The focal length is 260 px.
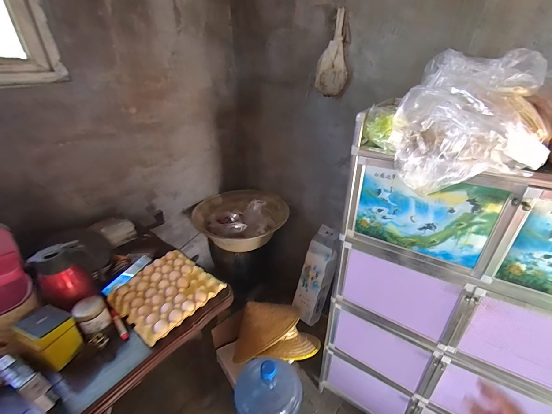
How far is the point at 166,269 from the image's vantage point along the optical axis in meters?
1.00

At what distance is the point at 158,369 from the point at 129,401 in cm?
17.7

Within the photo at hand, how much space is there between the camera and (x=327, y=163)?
1.53m

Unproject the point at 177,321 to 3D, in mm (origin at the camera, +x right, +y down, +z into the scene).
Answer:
(-312, 362, 828)

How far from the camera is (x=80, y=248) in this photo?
0.85 meters

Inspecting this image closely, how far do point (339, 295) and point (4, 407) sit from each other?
3.331ft

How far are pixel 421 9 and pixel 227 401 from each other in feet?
6.34

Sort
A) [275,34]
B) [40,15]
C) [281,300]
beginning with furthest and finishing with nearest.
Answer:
[281,300] > [275,34] > [40,15]

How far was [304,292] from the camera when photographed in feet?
5.57

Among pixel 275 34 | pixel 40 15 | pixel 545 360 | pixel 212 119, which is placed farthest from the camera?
pixel 212 119

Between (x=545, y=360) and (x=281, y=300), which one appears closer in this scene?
(x=545, y=360)

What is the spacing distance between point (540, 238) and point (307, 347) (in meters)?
1.02

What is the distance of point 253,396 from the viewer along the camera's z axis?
3.441 ft

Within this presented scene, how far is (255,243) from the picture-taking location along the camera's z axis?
1531 mm

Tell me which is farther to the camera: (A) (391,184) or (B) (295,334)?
(B) (295,334)

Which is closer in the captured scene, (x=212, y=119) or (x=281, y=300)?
(x=212, y=119)

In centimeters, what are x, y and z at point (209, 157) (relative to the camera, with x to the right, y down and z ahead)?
(-42.1, -31.2, 164.6)

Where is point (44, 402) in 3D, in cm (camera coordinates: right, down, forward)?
(-57.2, 48.4, 64.6)

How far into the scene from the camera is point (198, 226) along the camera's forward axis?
1.67m

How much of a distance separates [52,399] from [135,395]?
849 millimetres

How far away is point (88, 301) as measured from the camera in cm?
80.6

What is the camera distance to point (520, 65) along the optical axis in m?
0.62

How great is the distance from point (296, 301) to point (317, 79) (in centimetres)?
133.8
